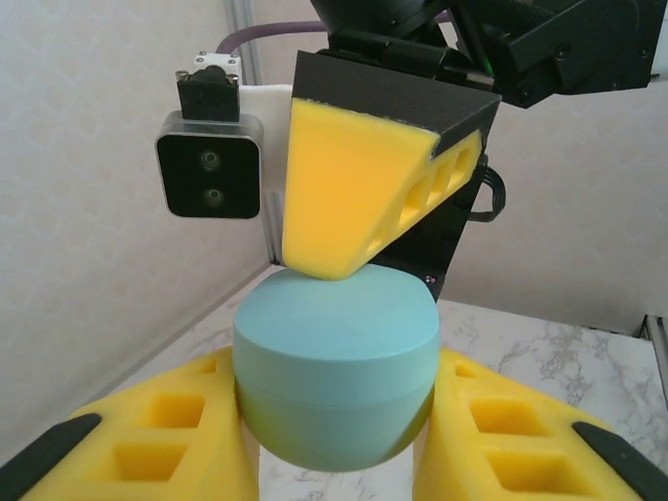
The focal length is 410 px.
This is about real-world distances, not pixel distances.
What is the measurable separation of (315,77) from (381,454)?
0.09 m

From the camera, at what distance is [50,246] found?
0.53m

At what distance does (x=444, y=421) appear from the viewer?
0.203 ft

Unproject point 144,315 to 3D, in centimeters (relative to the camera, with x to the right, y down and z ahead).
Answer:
(-31.8, 11.2, 68.7)

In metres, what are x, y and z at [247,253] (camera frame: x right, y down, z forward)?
(-0.188, 0.007, 0.908)

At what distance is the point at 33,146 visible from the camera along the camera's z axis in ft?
1.62

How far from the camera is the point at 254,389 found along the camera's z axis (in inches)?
2.66

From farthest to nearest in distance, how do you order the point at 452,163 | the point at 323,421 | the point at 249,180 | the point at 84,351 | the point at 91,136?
the point at 84,351 → the point at 91,136 → the point at 249,180 → the point at 452,163 → the point at 323,421

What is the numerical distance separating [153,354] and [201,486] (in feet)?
2.40

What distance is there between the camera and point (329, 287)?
8.5 centimetres

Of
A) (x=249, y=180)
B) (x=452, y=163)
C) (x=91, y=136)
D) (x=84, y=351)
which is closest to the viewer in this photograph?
(x=452, y=163)

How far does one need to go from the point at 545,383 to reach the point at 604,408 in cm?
7.1

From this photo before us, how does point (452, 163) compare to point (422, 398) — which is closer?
point (422, 398)

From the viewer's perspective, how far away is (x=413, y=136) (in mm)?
85

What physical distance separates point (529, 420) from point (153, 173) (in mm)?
689

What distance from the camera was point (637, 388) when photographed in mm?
531

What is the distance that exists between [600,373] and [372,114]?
0.63 m

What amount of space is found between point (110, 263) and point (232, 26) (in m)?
0.48

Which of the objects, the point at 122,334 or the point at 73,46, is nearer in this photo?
the point at 73,46

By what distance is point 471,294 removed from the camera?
2.612 feet

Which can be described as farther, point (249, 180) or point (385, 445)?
point (249, 180)

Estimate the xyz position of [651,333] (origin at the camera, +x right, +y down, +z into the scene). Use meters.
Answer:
(0.494, 0.129, 0.621)

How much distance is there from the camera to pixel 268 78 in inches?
31.62
